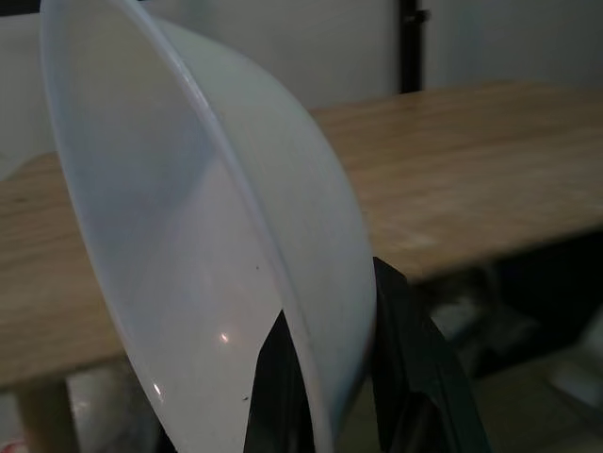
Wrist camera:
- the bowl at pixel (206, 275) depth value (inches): 7
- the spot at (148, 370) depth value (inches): 6
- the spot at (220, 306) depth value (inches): 7
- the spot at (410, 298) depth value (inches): 3
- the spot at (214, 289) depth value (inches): 7
